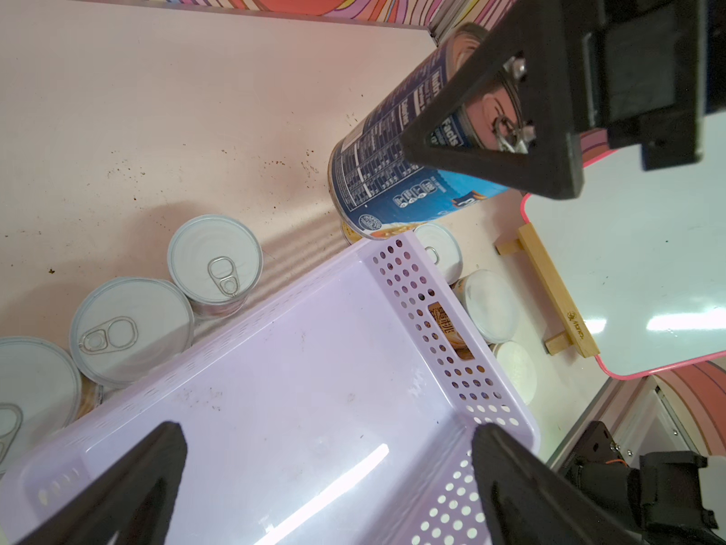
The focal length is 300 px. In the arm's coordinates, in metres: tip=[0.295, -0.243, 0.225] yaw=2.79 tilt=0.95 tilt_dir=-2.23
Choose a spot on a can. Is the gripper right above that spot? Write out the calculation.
Can: at (215, 250)
Spot straight below the gripper: (236, 422)
Error right in the image ~ -0.039 m
Error up in the image ~ 0.124 m
Image right, in the arm's axes = (cos(yaw), sin(yaw)) = (cos(2.79), sin(2.79)) = (-0.939, 0.344)
Image up, in the arm's axes = (-sin(yaw), cos(yaw)) = (-0.344, -0.939)
Move = error right * image right + error up * image up = -0.039 * (-0.939, 0.344) + 0.124 * (-0.344, -0.939) = (-0.006, -0.130) m
New position = tip + move = (0.295, -0.243) + (-0.006, -0.130) = (0.289, -0.373) m
Length of the move = sqrt((-0.006)**2 + (-0.130)**2) = 0.130 m
Lined up (within 0.02 m)? 0.130 >= 0.02, so no
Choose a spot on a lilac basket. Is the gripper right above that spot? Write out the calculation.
Lilac basket: at (327, 403)
Spot straight below the gripper: (236, 422)
Error right in the image ~ 0.088 m
Error up in the image ~ 0.015 m
Image right, in the arm's axes = (cos(yaw), sin(yaw)) = (cos(2.79), sin(2.79)) = (-0.939, 0.344)
Image up, in the arm's axes = (-sin(yaw), cos(yaw)) = (-0.344, -0.939)
Move = error right * image right + error up * image up = 0.088 * (-0.939, 0.344) + 0.015 * (-0.344, -0.939) = (-0.088, 0.016) m
New position = tip + move = (0.295, -0.243) + (-0.088, 0.016) = (0.207, -0.227) m
Length of the move = sqrt((-0.088)**2 + 0.016**2) = 0.089 m
Lined up (within 0.02 m)? 0.089 >= 0.02, so no
